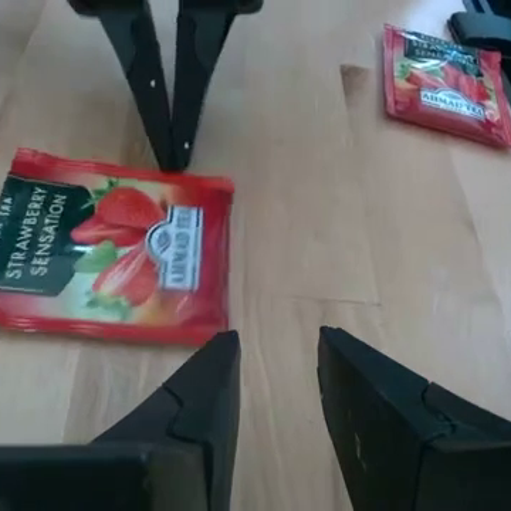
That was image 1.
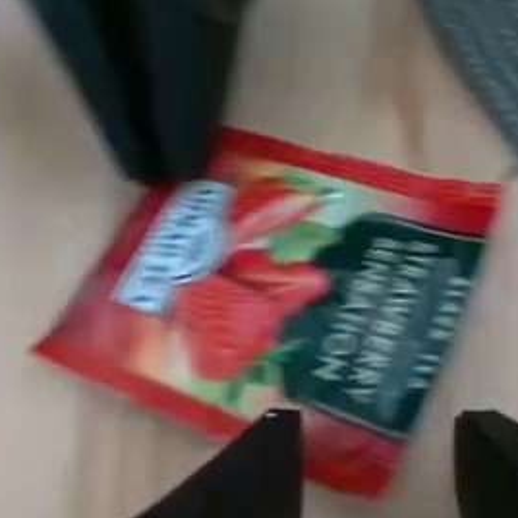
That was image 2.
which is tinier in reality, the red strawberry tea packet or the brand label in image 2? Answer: the brand label
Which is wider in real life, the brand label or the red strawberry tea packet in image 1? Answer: the red strawberry tea packet
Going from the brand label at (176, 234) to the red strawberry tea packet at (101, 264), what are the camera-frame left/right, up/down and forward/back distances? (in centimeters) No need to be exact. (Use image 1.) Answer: left 2 centimeters, down 1 centimeter and back 1 centimeter
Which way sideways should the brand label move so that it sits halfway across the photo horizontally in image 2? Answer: right
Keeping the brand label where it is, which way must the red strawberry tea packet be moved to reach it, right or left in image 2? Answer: left
